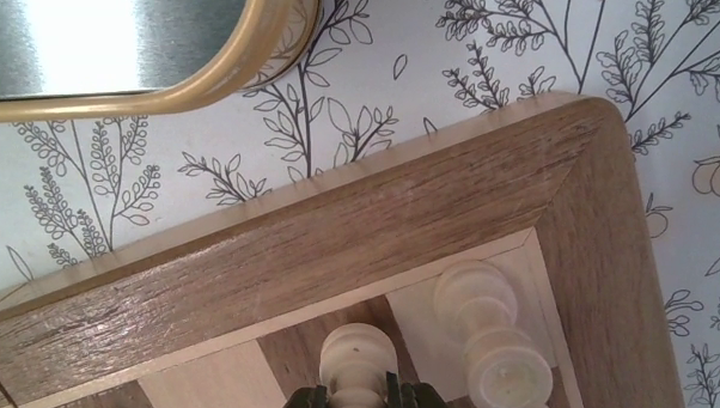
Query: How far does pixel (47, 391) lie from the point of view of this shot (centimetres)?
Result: about 11.2 cm
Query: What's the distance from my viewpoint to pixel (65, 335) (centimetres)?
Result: about 10.8 cm
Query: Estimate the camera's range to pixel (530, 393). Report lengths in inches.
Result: about 3.1 in
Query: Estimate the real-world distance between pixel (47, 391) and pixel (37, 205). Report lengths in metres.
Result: about 0.046 m
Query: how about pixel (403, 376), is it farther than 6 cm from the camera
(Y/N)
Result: Y
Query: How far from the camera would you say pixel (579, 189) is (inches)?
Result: about 4.0 in
